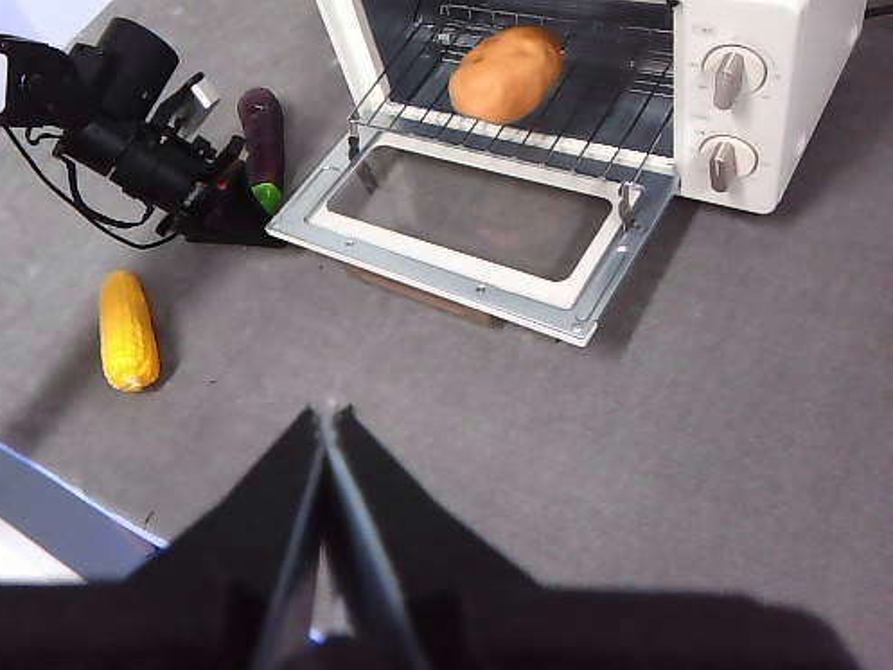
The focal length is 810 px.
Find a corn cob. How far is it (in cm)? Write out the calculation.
Location: (124, 329)
Opposite edges: (100, 335), (153, 327)
Apparent span = √((153 - 100)² + (335 - 327)²) = 54 px
Physical span ≈ 4.4 cm
Depth = focal length · physical span / apparent span = 810 · 4.4 / 54 = 66.0 cm
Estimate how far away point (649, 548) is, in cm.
49.1
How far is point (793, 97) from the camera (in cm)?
50.3
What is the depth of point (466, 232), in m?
0.691
